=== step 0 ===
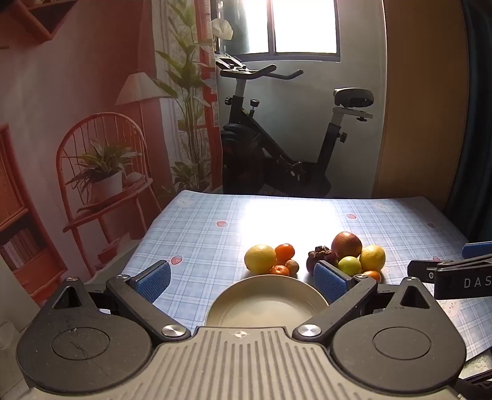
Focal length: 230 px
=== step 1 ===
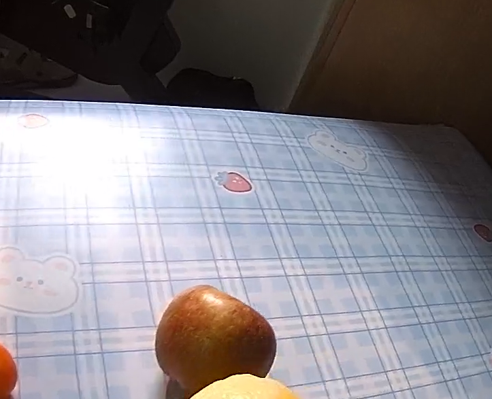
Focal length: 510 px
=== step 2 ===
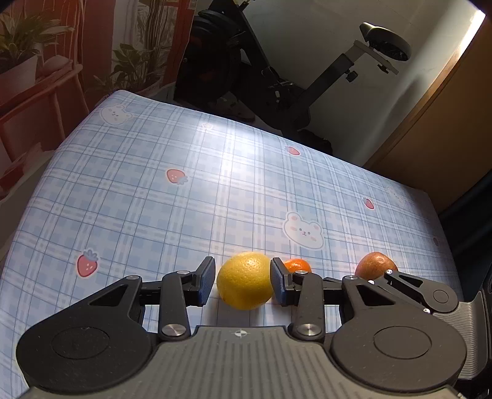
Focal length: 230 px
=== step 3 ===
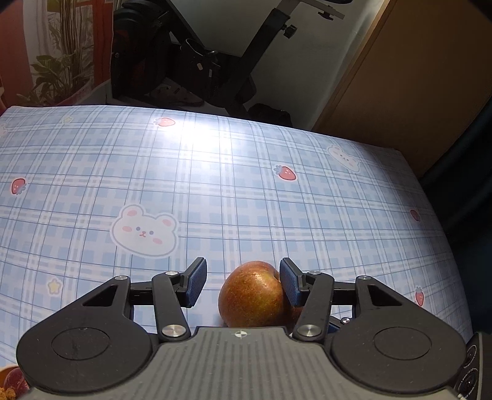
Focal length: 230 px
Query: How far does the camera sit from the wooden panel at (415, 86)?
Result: about 324mm
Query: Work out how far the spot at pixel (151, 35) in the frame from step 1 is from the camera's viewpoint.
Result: about 957mm
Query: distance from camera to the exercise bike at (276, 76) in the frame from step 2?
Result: about 716mm
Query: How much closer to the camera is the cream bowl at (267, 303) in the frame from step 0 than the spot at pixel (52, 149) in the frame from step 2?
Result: 161mm
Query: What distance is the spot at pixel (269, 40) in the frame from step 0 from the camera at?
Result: about 1278mm
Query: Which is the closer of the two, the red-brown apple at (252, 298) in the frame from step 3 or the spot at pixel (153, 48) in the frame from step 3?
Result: the red-brown apple at (252, 298) in the frame from step 3
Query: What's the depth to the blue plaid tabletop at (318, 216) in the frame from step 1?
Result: about 419mm
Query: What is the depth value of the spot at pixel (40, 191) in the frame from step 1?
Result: about 351mm
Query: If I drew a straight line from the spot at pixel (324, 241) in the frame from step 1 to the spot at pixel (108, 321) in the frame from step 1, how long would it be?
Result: about 185mm
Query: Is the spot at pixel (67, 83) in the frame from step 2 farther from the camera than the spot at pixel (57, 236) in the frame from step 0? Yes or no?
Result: no
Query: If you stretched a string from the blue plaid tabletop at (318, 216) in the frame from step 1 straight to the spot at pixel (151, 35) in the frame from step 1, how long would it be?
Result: about 681mm
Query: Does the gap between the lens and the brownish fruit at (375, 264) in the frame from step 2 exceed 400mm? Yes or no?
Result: no
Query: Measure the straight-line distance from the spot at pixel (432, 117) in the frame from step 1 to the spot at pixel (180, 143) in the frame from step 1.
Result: about 368mm
